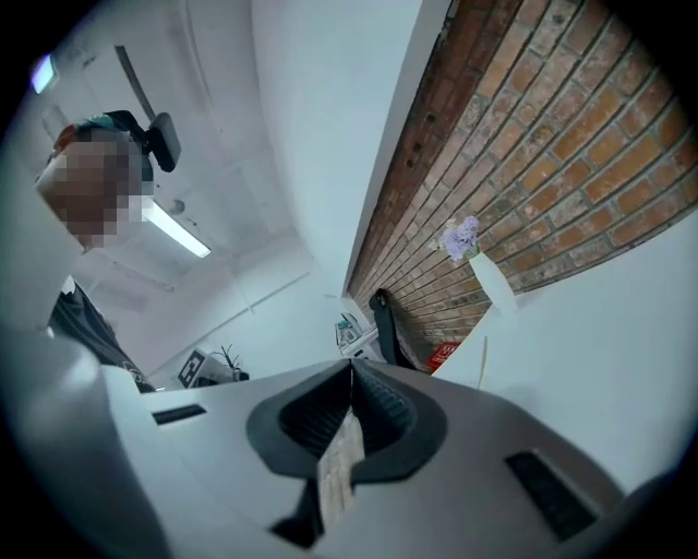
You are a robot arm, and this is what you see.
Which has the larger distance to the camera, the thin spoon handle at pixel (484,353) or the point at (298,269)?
The point at (298,269)
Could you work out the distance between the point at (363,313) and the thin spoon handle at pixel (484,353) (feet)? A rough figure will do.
~8 feet
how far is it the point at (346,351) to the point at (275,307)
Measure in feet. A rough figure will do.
~5 feet
